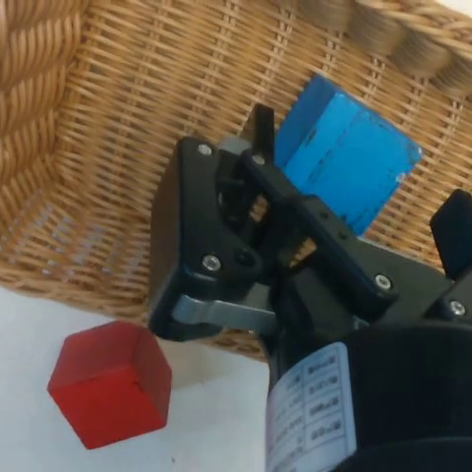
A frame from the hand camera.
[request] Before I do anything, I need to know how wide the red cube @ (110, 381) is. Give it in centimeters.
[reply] Probably around 7.0 cm.
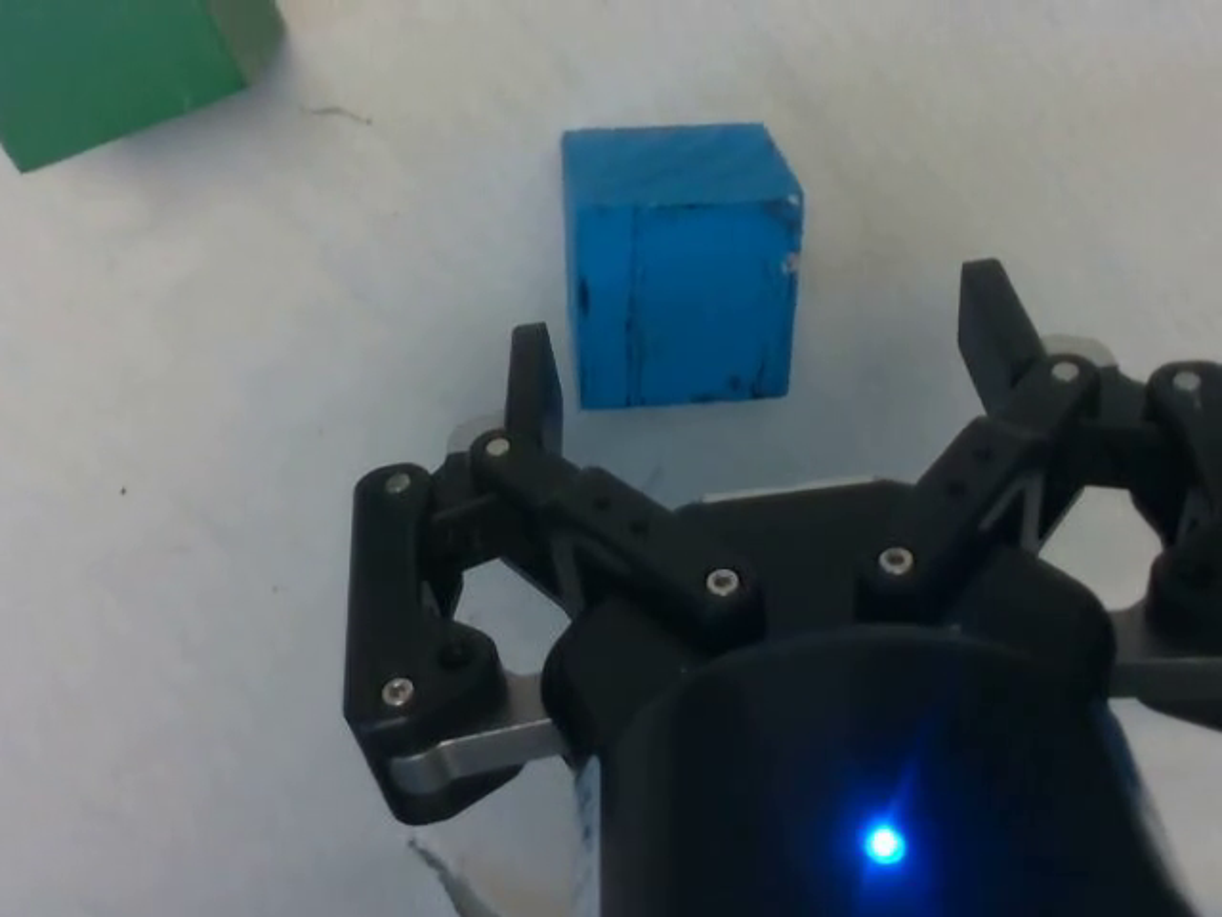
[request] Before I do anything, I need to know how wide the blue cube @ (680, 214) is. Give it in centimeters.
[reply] Probably around 5.0 cm.
